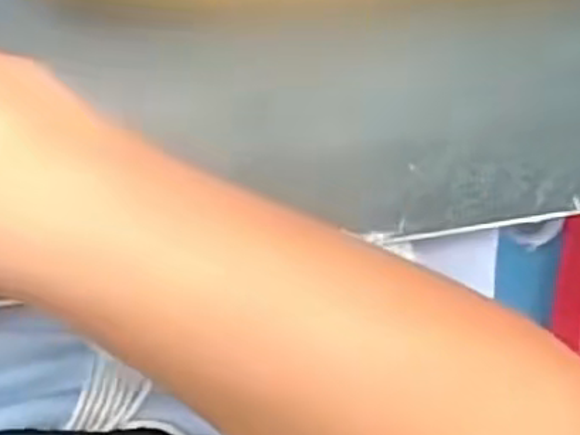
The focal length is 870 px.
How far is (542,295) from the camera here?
3.440 ft

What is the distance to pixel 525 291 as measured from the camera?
1063 millimetres

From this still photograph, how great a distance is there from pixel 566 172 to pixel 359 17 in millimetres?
84

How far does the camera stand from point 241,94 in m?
0.261

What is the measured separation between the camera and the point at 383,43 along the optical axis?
0.268m

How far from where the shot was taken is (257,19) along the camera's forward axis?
258mm

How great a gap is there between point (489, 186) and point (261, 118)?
0.076 m

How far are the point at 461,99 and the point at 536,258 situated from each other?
2.665 feet

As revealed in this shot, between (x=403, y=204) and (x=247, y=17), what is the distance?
0.248 feet

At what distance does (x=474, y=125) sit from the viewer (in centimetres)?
27.6

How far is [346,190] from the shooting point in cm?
27.0

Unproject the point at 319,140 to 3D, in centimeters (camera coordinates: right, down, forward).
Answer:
(0.9, -2.4, 26.8)

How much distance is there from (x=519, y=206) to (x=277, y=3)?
0.330 feet

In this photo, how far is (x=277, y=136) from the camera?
265 mm

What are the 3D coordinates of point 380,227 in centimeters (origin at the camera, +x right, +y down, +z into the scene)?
(2.8, 0.3, 27.2)

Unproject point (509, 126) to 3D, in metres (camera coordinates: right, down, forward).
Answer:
(0.071, -0.029, 0.278)

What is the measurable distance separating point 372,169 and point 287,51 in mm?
45

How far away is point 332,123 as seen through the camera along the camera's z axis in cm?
26.9
